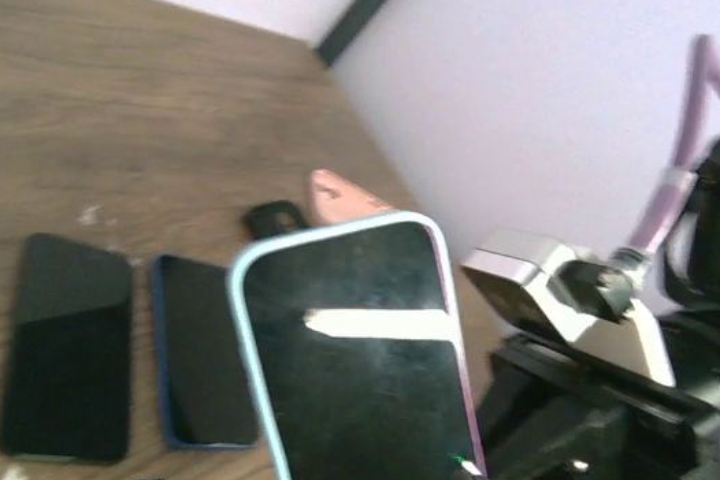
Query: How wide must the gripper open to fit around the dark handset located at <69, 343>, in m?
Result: Around 0.069 m, I'd say.
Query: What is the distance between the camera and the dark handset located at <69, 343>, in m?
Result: It's 0.319 m away.
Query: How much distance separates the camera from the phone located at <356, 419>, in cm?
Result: Estimated at 18.1 cm.
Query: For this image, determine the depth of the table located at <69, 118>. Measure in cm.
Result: Roughly 42.3 cm from the viewpoint.
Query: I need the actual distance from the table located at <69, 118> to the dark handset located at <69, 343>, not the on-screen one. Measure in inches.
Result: I'd say 8.2 in.
